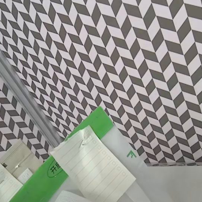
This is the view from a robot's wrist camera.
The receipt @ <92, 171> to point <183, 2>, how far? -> Around 10.7 inches.
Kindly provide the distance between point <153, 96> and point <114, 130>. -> My estimate is 7.5 inches.
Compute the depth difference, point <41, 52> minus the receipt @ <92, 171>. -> Roughly 11.4 inches farther from the camera.
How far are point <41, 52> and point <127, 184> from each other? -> 15.5 inches
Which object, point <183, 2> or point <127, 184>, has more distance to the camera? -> My answer is point <183, 2>.
